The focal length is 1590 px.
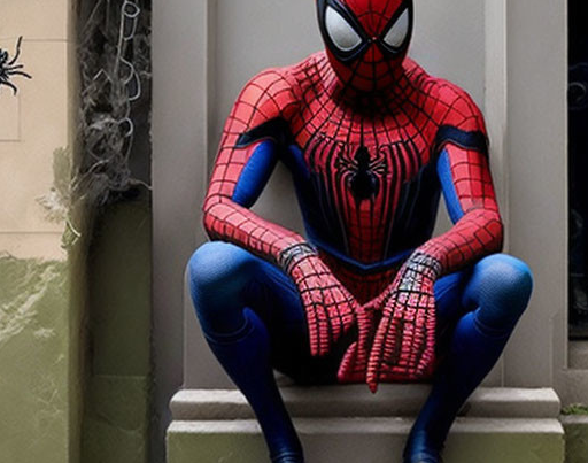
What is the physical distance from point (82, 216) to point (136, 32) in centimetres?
68

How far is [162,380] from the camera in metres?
5.59

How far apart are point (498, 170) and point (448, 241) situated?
0.56 m

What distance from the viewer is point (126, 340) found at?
554 cm

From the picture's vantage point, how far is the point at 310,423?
210 inches

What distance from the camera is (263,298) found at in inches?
201

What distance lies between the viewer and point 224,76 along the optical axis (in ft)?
18.1

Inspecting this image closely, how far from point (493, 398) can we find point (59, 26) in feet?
6.21

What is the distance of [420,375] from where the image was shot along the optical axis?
516 cm

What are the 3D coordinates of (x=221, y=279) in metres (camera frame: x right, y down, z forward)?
(-0.22, 0.15, 4.91)

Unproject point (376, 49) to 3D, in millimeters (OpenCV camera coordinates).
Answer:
(261, -578, 5063)

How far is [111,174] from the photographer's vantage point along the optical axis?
18.1ft

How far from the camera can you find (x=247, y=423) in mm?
5326

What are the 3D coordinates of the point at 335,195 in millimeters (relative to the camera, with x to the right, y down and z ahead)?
(139, -118, 5292)

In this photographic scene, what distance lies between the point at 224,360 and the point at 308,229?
0.61 meters

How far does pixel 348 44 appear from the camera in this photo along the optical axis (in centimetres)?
506

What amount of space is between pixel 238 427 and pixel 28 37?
1456mm

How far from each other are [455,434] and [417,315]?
0.64 meters
